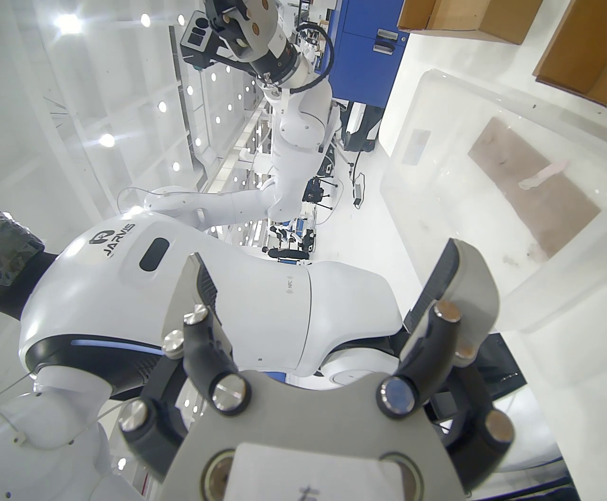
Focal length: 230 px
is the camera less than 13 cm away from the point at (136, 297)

No.

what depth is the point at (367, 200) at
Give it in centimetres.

236.9 cm or so.

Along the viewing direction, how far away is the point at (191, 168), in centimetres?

Depth: 505.9 cm.

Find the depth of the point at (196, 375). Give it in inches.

Maybe 2.5 in.

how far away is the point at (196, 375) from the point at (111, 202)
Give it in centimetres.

Straight line: 447.0 cm.

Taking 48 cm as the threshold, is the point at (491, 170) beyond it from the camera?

No.

